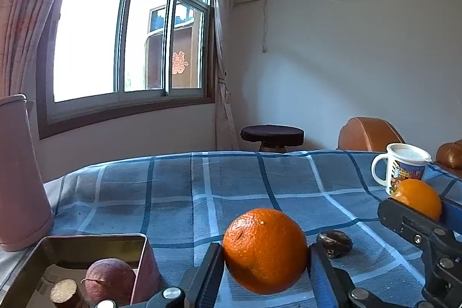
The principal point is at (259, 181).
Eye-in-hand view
Operator: Determine the 3D coordinates of the white mug in the camera frame, defined as x right, y forward, z up, and express them in mm.
Robot: (270, 375, 52)
